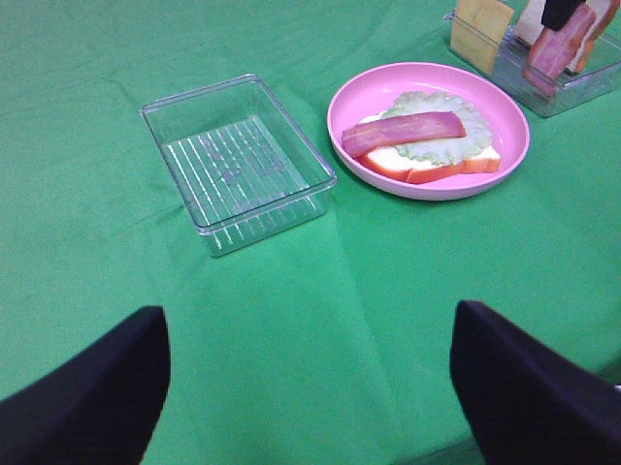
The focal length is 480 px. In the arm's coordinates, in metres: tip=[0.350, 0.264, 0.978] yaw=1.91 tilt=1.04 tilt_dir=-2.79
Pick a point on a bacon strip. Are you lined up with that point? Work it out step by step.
Bacon strip: pixel (363, 138)
Going straight down, the gripper lands: below the picture
Gap right in the picture ≈ 0.060 m
Gap up in the picture ≈ 0.326 m
Picture right, in the arm's axes = (cos(yaw), sin(yaw)) = (cos(1.91), sin(1.91)) = (-0.333, 0.943)
Picture up, in the arm's axes = (-sin(yaw), cos(yaw)) = (-0.943, -0.333)
Move = gap right · picture right + gap up · picture up = 0.060 · (-0.333, 0.943) + 0.326 · (-0.943, -0.333) = (-0.327, -0.052) m
Goal = tip + move = (0.350, 0.264) + (-0.327, -0.052) = (0.023, 0.212) m
Distance to move = √((-0.327)² + (-0.052)²) = 0.331 m
Lined up (within 0.02 m)? 0.331 ≥ 0.02, so no
